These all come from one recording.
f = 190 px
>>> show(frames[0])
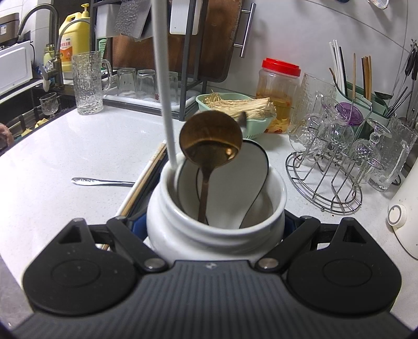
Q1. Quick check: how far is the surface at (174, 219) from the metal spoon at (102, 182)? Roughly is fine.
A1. 22 cm

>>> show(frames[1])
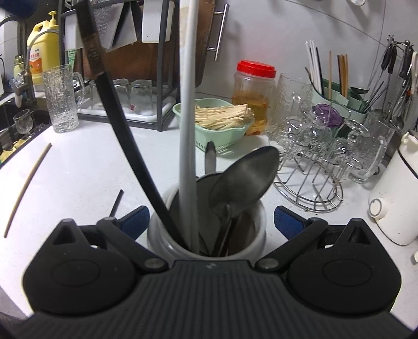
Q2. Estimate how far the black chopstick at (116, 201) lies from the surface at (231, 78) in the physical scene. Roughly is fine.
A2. 41 cm

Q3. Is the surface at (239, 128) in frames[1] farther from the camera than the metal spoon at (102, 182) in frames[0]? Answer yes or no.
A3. Yes

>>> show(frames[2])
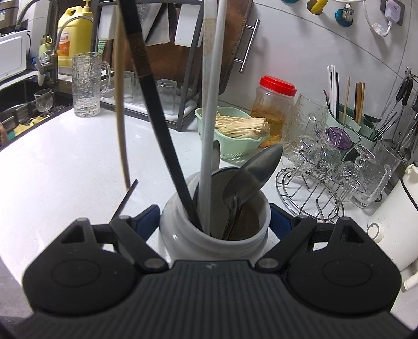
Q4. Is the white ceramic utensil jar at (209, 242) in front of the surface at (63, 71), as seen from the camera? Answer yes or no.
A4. Yes

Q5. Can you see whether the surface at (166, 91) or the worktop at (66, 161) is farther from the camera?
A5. The surface at (166, 91)

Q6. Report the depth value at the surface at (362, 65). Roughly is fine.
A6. 36 cm

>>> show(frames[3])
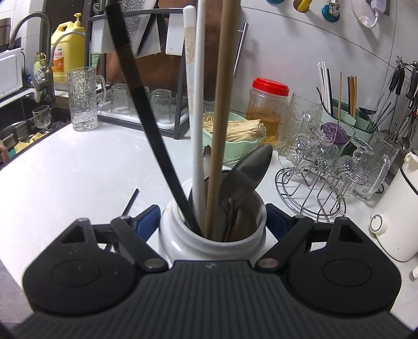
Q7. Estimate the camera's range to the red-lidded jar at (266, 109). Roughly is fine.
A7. 43 cm

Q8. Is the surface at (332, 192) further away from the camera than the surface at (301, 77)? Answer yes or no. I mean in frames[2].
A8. No

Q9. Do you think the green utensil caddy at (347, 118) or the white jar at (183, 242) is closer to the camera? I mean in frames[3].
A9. The white jar

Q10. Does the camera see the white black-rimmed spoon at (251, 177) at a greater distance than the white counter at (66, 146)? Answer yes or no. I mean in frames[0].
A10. No

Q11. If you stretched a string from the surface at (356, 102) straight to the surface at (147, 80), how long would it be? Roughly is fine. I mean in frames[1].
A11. 54 cm

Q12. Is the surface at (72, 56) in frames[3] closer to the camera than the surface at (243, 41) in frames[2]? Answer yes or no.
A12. No

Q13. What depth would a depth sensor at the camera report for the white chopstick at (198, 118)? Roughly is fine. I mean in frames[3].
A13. 9 cm

